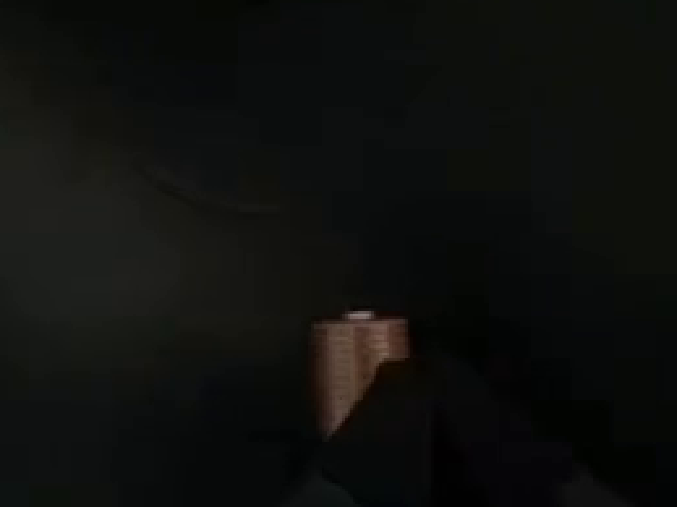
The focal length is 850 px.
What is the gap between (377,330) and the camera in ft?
0.424

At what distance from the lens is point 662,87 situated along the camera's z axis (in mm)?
134

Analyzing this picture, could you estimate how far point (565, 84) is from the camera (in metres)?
0.136

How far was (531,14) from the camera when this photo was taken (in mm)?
137

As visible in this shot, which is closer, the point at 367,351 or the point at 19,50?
the point at 367,351

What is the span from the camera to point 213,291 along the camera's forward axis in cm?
14.2

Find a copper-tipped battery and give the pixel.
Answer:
(362, 359)

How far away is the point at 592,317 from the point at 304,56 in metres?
0.063

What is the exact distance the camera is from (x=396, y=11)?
5.52 inches

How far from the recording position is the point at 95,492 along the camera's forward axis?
0.468 feet

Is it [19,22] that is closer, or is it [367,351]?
[367,351]

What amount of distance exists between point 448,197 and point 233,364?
45mm

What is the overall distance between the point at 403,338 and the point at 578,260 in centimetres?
3.0

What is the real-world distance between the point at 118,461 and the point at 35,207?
0.046 meters

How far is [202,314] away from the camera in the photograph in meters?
0.142

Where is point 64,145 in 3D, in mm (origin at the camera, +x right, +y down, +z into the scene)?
(-48, -19, 147)

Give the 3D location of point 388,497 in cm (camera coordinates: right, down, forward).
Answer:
(0.4, 2.0, 6.9)
